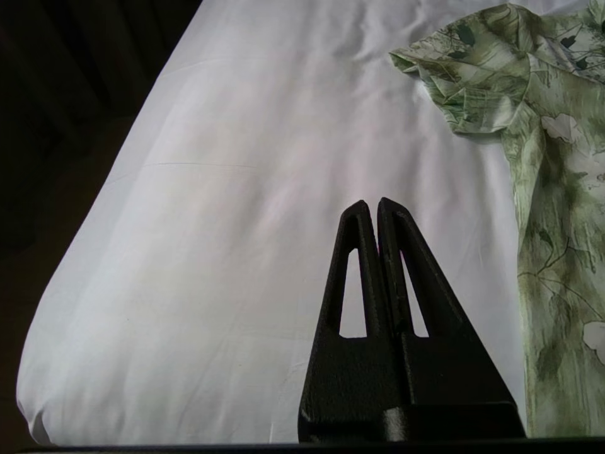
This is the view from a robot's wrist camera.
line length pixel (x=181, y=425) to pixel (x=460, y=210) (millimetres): 256
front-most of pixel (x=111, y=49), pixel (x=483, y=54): pixel (x=483, y=54)
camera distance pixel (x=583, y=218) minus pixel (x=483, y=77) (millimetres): -99
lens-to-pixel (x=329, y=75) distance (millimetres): 438
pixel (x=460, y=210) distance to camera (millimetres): 330
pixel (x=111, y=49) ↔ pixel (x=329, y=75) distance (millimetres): 1049
